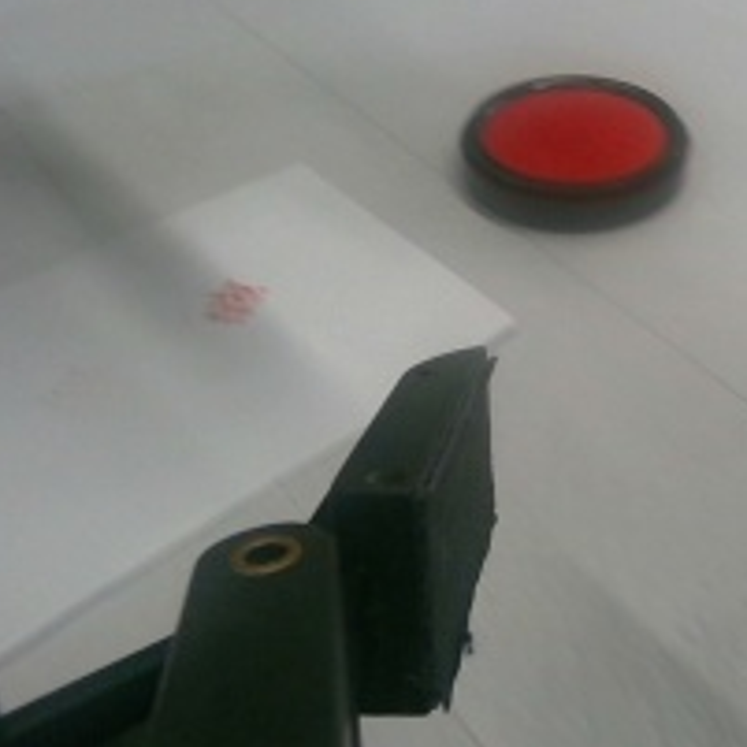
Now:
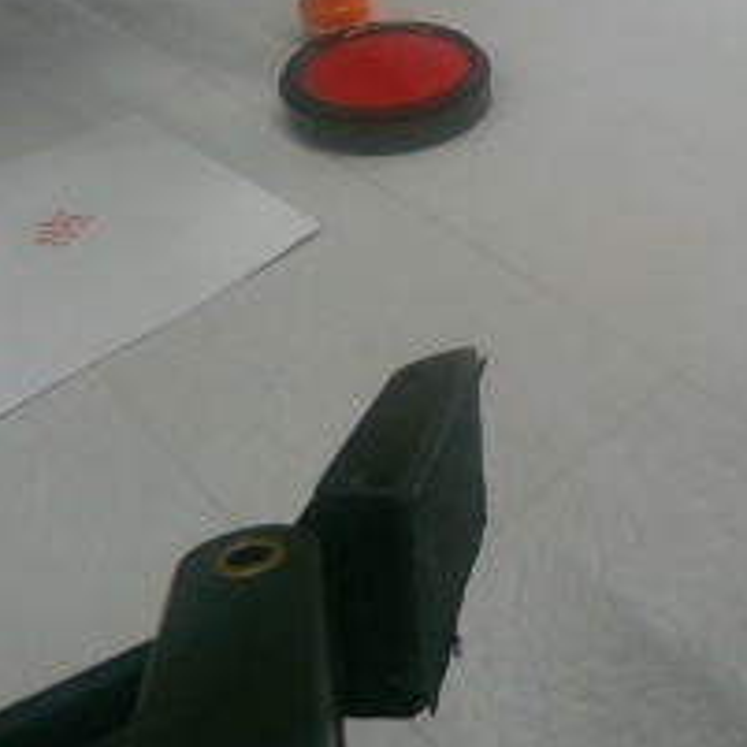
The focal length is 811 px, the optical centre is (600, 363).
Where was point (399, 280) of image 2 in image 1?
[607, 395]
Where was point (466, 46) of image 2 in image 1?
[665, 116]
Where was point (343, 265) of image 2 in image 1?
[543, 371]
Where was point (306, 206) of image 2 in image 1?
[495, 292]
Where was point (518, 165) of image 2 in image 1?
[722, 257]
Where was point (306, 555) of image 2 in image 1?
on the gripper
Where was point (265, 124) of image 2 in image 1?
[441, 186]
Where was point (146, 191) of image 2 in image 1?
[321, 260]
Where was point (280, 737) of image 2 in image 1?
on the gripper
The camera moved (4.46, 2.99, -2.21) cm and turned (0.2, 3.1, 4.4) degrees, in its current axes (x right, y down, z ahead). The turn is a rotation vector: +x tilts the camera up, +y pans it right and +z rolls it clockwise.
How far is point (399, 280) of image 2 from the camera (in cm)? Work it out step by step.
Match in image 1: (607, 395)
Lens distortion: small
With the camera's turn undone = (607, 395) rotated by (-0.2, -3.1, -4.4) degrees = (566, 399)
Disparity in x = 566 − 399 = 167 px
Pixels from centre = 566 − 600 = -34 px
Depth = (focal length × move right − pixels from centre × move ahead) ÷ disparity = (811 × 4.46 − (-34) × (-2.21)) ÷ 167 = (3617.06 − 75.14) ÷ 167 = 3541.92 ÷ 167 = 21.2 cm
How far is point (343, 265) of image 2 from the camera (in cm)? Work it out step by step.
Match in image 1: (543, 371)
Lens distortion: small
With the camera's turn undone = (543, 371) rotated by (-0.2, -3.1, -4.4) degrees = (500, 380)
Disparity in x = 500 − 343 = 157 px
Pixels from centre = 500 − 600 = -100 px
Depth = (focal length × move right − pixels from centre × move ahead) ÷ disparity = (811 × 4.46 − (-100) × (-2.21)) ÷ 157 = (3617.06 − 221) ÷ 157 = 3396.06 ÷ 157 = 21.6 cm
